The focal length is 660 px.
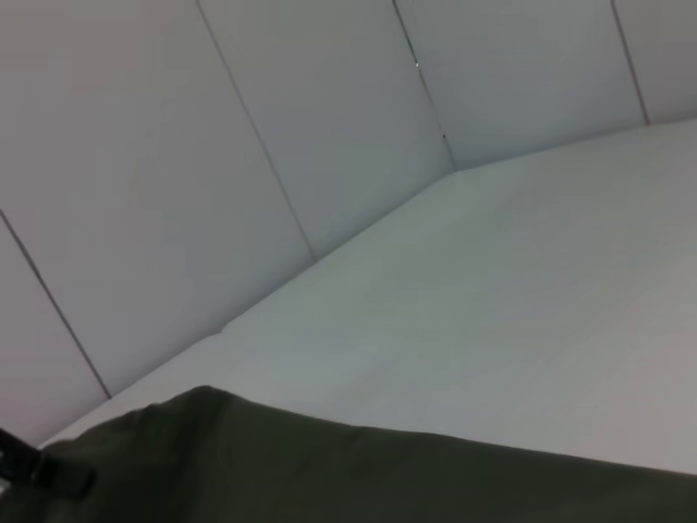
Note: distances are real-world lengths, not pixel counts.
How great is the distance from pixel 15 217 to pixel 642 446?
740 mm

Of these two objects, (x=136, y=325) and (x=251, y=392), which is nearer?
(x=251, y=392)

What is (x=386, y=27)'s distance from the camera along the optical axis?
4.000 feet

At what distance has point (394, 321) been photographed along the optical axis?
2.240 ft

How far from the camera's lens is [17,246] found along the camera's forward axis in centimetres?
80.8

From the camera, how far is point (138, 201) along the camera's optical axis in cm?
90.8

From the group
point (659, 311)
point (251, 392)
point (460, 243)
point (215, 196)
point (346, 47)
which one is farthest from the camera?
point (346, 47)

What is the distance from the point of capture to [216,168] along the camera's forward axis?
987mm

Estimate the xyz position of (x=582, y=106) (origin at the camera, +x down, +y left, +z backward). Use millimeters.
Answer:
(-254, -364, -1066)

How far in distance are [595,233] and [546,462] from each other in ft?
1.21

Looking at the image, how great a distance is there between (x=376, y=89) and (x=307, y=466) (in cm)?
86.4

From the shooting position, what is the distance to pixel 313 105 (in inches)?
43.74

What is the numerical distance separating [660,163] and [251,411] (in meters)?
0.58

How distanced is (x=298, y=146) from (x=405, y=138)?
0.812ft

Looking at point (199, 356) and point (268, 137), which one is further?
point (268, 137)

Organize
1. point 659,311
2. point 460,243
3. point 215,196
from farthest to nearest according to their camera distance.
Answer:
point 215,196 → point 460,243 → point 659,311

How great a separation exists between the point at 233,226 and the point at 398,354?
0.48 m

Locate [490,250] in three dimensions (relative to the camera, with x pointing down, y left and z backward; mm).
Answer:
(-17, -159, -772)

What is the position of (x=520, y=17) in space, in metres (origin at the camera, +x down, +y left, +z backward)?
(-0.396, -0.265, -1.068)

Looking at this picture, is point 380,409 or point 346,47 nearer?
point 380,409

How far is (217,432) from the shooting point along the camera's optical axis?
558 mm

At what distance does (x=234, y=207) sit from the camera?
3.293ft

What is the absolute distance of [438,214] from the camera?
1045mm
